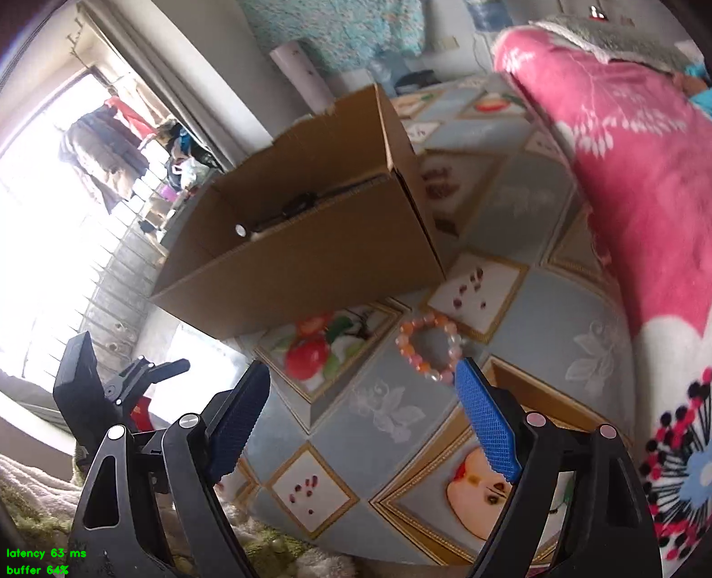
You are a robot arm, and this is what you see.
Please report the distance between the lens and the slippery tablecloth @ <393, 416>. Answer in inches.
About 7.2 in
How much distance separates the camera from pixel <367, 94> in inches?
About 10.7 in
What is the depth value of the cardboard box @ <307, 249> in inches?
About 7.2 in
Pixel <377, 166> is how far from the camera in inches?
About 14.0 in
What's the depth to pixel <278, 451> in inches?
About 8.2 in
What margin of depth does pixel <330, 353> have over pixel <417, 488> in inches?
About 3.7 in
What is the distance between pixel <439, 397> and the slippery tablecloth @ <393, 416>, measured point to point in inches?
About 1.4 in
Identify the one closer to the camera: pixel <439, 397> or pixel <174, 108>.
Pixel <439, 397>
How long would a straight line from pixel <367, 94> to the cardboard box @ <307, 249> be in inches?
About 8.9 in
